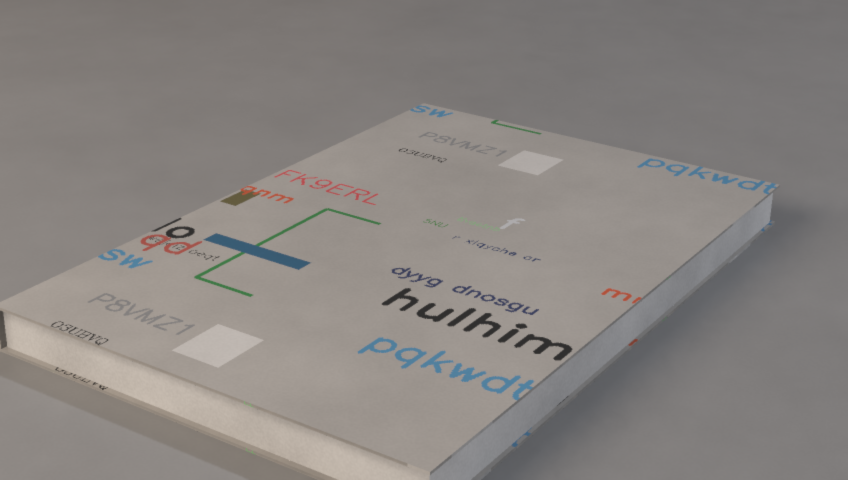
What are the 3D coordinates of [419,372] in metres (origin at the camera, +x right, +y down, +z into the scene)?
(-0.001, 0.037, 0.410)

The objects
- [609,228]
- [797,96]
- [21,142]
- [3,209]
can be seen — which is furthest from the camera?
[797,96]

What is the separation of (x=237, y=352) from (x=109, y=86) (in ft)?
1.008

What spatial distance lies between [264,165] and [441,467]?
0.254 m

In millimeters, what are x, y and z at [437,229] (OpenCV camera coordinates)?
(5, -4, 502)

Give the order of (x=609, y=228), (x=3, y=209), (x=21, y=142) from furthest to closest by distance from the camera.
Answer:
(x=21, y=142) > (x=3, y=209) > (x=609, y=228)

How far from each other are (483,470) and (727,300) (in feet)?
0.451

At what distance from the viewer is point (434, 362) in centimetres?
41.5

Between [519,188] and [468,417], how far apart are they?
16.5 centimetres

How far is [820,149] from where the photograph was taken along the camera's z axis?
625 millimetres

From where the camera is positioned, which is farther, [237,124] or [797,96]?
[797,96]

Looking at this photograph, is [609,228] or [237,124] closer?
[609,228]

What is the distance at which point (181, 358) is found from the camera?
16.37 inches

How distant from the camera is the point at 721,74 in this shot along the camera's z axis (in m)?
0.721

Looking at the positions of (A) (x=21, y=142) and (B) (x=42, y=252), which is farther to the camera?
(A) (x=21, y=142)

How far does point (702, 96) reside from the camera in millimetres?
689

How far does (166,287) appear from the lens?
1.502 feet

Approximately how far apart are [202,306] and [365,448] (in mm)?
95

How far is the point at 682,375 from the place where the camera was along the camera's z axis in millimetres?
443

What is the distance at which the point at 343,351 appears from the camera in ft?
1.380

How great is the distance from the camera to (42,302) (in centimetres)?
44.7

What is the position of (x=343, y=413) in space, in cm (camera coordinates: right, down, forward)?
(-2.2, 4.7, 38.9)

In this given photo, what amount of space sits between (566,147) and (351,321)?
6.75 inches
